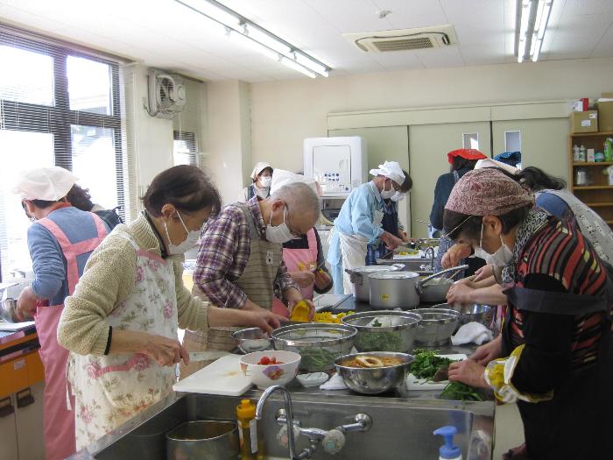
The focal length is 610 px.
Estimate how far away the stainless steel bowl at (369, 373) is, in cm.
168.7
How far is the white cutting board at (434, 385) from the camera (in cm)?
174.9
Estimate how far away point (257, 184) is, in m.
5.89
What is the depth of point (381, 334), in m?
2.03
